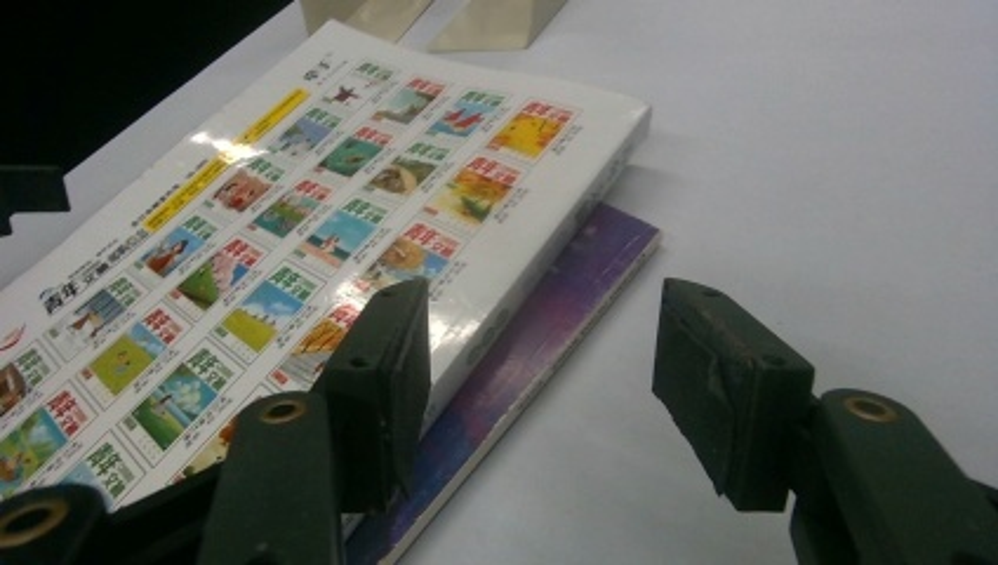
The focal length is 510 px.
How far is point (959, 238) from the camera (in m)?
0.152
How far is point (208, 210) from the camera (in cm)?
20.9
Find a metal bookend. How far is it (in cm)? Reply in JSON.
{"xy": [497, 24], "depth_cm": 33.8}
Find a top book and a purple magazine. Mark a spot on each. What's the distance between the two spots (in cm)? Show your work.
Top book: pixel (396, 165), depth ≈ 20.2 cm
Purple magazine: pixel (615, 241), depth ≈ 17.6 cm
Difference in the image plane ≈ 8.7 cm
Depth difference = 20.2 - 17.6 = 2.6 cm
Straight-line distance = √(difference in the image plane² + depth difference²) = √(8.7² + 2.6²) = 9.1 cm
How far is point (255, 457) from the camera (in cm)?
5.8
